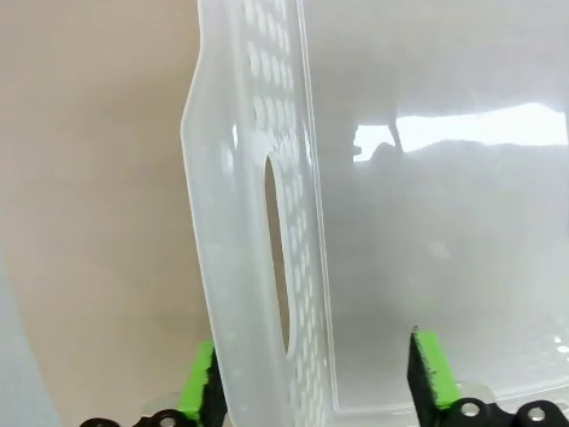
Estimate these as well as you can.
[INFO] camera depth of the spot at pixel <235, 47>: 8cm
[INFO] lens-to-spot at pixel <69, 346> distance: 19cm
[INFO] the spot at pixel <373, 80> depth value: 15cm
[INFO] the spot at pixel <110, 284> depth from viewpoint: 18cm
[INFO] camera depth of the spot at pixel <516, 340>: 16cm
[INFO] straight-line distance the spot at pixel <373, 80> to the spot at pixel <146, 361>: 15cm
